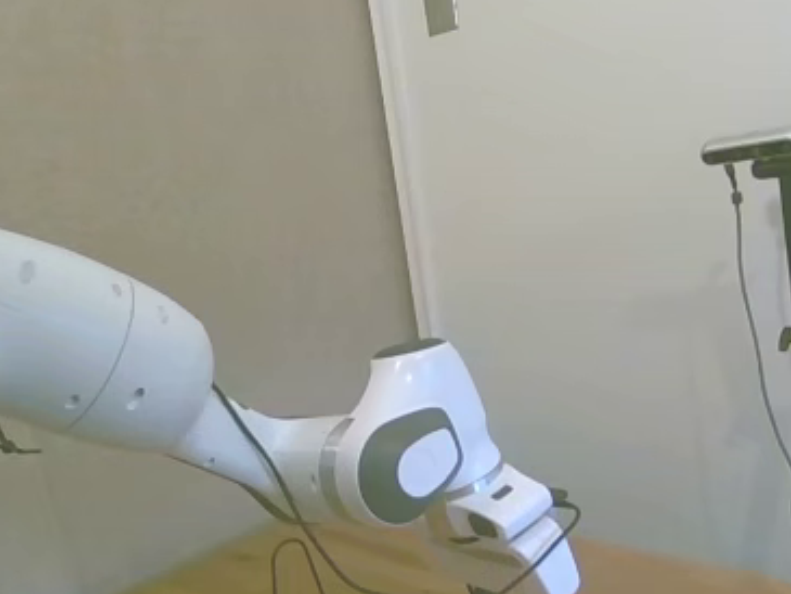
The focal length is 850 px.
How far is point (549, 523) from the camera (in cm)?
75.1
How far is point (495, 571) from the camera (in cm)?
79.6
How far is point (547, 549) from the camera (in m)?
0.739
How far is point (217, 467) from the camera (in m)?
0.689
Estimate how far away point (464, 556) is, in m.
0.826
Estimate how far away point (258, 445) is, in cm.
71.9
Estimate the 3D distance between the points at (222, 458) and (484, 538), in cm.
23.8
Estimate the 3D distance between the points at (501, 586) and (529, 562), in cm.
7.8
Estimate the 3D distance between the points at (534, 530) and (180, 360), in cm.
34.5
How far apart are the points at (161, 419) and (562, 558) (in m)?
0.369
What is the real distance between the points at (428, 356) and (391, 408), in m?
0.060
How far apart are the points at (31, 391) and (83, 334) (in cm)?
4.2
